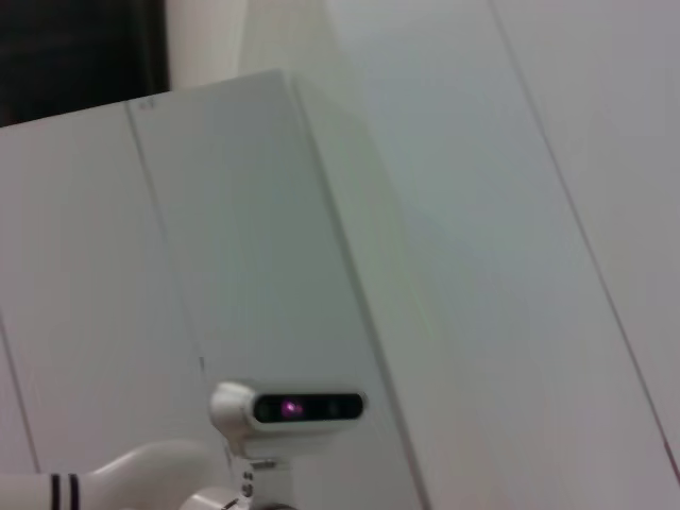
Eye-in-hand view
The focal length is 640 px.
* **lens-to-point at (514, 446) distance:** 0.855 m.
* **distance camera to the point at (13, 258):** 1.192 m.
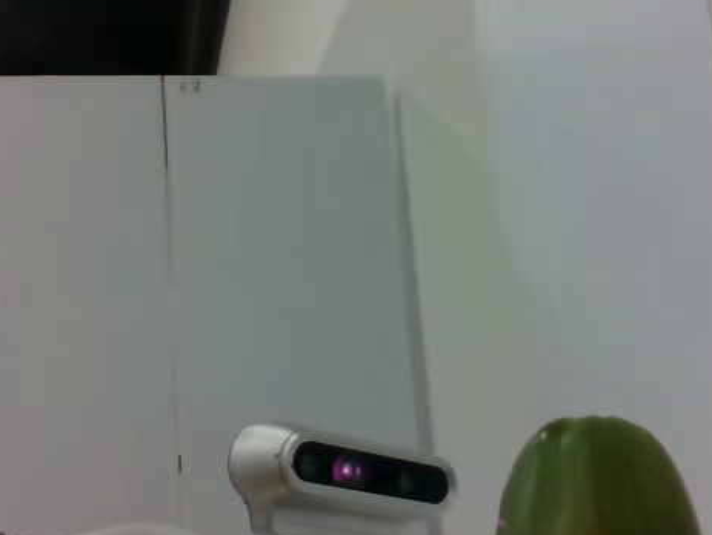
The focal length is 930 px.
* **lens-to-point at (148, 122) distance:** 1.311 m.
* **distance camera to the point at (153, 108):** 1.317 m.
